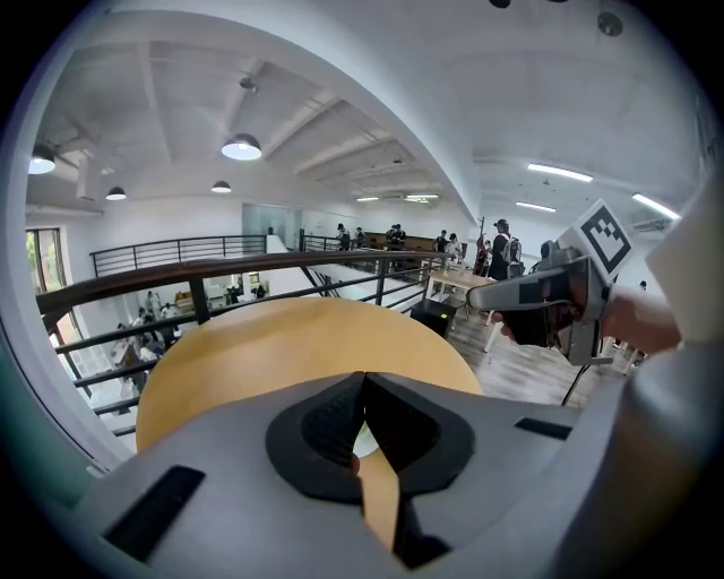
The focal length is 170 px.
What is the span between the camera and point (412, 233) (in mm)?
5922

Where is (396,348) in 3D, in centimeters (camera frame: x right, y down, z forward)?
(11.9, 21.1, 56.4)

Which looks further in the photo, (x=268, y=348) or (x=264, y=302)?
(x=264, y=302)

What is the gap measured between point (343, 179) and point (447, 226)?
4.093 m

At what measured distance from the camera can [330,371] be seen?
1.422 feet

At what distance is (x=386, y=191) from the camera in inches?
229.76

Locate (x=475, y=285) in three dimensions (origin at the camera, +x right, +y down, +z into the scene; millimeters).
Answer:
(1313, -26, 1763)

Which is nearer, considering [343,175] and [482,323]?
[482,323]

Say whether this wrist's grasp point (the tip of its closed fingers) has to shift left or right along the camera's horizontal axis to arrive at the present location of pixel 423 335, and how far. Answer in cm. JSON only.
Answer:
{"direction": "right", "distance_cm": 24.4}

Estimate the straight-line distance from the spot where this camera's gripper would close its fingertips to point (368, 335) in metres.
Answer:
0.535

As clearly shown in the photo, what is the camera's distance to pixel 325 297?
938 millimetres

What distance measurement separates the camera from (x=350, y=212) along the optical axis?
7296 mm

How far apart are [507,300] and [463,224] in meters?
6.513

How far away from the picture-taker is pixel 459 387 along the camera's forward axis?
0.403 m

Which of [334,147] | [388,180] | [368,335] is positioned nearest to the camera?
[368,335]

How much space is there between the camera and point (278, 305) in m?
0.775

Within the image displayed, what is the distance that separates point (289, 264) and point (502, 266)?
307.7 cm

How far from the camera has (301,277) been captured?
402.6 centimetres

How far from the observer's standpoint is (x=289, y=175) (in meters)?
5.188

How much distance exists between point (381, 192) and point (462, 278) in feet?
17.297

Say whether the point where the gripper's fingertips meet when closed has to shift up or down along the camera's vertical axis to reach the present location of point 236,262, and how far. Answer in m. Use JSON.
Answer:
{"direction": "up", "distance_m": 0.166}

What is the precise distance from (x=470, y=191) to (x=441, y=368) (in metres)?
4.416

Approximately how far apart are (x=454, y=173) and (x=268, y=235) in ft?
18.341

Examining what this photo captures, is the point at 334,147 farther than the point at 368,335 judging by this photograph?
Yes

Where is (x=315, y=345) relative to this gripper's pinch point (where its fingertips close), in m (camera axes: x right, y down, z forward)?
(-0.160, 0.136, 0.423)

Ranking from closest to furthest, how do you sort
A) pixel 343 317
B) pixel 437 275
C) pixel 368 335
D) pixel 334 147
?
pixel 368 335, pixel 343 317, pixel 437 275, pixel 334 147

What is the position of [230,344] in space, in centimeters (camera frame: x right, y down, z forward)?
(-42.9, 18.5, 46.3)
